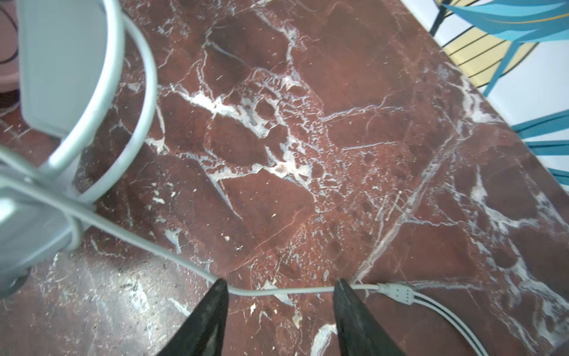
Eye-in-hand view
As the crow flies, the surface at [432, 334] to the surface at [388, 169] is 15.8 cm.
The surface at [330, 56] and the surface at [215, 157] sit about 18.6 cm from each other.
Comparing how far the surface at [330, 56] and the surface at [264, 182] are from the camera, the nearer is the surface at [264, 182].
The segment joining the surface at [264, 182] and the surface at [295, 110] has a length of 8.8 cm.
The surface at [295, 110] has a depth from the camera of 23.5 cm.
